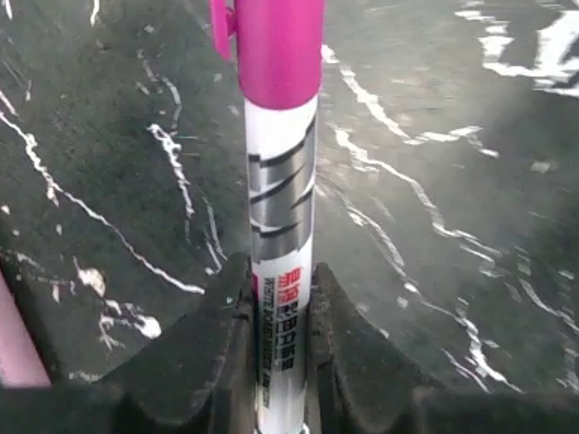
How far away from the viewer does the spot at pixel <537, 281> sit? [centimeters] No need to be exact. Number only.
21
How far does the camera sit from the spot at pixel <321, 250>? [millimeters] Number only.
195
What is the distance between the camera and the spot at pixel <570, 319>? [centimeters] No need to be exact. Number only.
22
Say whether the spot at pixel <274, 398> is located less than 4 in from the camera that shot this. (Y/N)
N.
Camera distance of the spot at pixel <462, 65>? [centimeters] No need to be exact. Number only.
18
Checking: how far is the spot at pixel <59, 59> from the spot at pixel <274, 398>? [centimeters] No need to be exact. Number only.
10
